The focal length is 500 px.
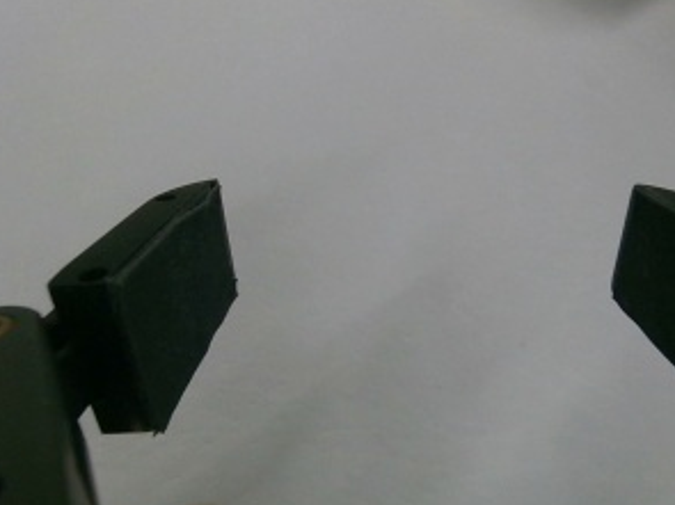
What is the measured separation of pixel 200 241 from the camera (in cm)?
9.3

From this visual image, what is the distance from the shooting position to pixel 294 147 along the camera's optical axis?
211 millimetres

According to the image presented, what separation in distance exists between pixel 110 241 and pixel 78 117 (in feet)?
0.521

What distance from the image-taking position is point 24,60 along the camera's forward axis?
0.232m

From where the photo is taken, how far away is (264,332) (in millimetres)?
165

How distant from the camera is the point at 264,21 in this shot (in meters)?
0.257

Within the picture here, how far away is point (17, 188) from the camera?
19.3cm

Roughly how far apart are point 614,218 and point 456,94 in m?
0.093

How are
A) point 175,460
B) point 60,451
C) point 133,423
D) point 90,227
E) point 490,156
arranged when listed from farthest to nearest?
point 490,156
point 90,227
point 175,460
point 133,423
point 60,451

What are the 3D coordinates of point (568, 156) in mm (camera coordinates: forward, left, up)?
(215, -105, 44)

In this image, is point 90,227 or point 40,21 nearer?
point 90,227

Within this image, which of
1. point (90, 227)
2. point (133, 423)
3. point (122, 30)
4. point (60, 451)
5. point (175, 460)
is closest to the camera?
point (60, 451)

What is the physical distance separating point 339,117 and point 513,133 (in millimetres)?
80

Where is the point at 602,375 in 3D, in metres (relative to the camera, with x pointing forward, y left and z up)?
(0.159, -0.090, -0.042)

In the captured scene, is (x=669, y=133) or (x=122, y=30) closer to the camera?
(x=669, y=133)

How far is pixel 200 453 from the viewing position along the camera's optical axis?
14.4 cm

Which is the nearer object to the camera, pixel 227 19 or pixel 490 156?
pixel 490 156

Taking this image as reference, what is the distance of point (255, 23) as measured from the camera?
0.255m

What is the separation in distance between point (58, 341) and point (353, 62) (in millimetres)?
203

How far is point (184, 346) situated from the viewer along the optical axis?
0.088m

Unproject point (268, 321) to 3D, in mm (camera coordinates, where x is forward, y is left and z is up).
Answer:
(167, 22, -23)

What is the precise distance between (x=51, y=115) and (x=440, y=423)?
19.3 cm

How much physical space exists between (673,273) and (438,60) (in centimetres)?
19.7
